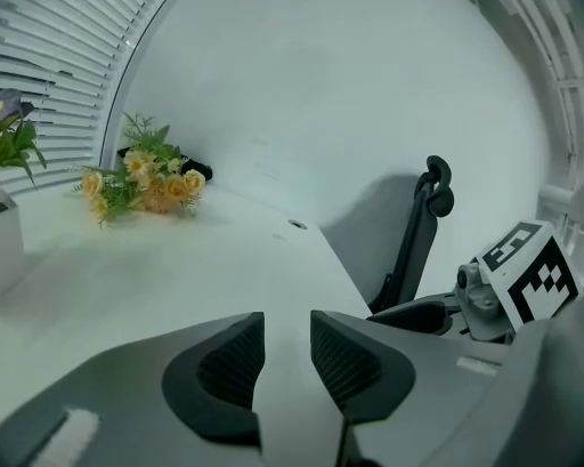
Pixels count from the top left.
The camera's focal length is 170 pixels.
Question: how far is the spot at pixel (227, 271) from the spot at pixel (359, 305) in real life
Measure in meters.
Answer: 0.210 m.

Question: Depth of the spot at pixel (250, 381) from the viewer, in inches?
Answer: 3.4 in.

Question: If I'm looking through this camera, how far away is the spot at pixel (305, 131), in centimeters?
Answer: 54.1 cm.

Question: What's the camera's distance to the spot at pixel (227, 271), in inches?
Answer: 8.4 in.

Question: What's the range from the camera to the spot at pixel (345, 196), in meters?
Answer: 0.635 m.

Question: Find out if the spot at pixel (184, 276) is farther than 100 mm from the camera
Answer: Yes.

